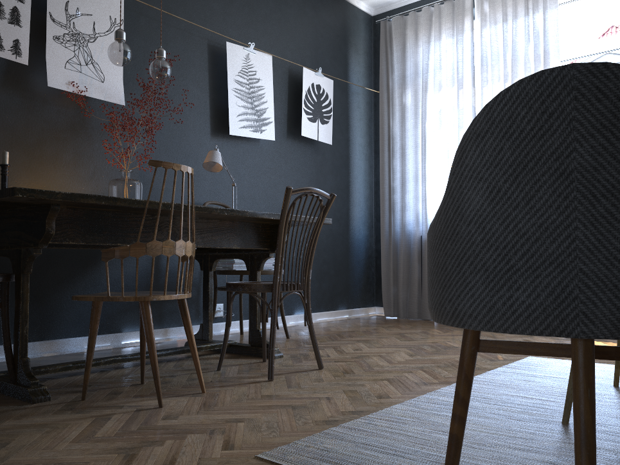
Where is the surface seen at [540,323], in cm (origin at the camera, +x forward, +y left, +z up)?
(99, -40, -16)

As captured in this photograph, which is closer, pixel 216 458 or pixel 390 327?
pixel 216 458

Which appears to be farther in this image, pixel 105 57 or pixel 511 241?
pixel 105 57

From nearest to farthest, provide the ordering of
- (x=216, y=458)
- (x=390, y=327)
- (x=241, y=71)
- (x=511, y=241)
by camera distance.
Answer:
(x=511, y=241) < (x=216, y=458) < (x=241, y=71) < (x=390, y=327)

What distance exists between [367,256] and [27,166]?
322cm

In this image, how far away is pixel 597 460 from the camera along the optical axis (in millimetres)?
1379

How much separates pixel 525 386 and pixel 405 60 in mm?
3715

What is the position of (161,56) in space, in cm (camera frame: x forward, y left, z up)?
(293, 76, 90)

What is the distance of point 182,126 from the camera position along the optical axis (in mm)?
3823

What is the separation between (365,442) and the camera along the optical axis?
4.98ft

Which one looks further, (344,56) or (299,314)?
(344,56)

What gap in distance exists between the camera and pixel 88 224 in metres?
2.21

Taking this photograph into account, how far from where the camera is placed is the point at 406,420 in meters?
1.74

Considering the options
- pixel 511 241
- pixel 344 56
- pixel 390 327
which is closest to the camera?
pixel 511 241

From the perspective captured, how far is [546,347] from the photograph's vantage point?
119 cm

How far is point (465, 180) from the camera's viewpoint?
110 cm

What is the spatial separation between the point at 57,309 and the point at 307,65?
2.88m

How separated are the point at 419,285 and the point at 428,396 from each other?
3029 millimetres

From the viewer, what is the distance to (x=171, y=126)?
3756mm

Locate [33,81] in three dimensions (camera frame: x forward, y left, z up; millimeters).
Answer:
(3072, 1484, 807)

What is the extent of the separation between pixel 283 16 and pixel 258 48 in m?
0.45

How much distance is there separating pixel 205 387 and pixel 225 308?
1.82 meters

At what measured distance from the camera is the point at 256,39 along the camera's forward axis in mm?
4398
